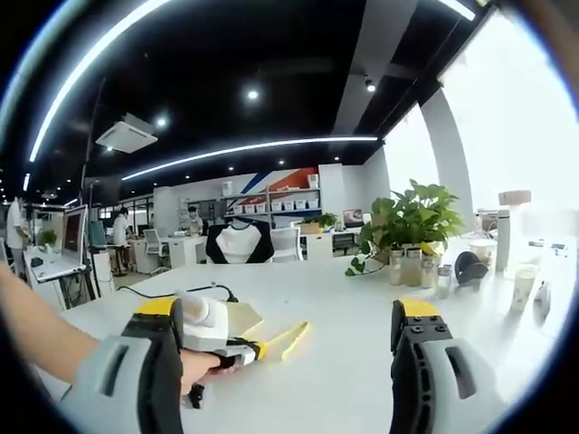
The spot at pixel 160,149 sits 352.1 centimetres from the camera.
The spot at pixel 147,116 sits 223.8 centimetres from the camera.
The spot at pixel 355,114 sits 283.9 centimetres from the camera.
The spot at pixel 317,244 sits 279.3 centimetres from the camera.
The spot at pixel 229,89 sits 226.4 centimetres from the camera.
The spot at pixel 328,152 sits 476.2 centimetres from the camera.
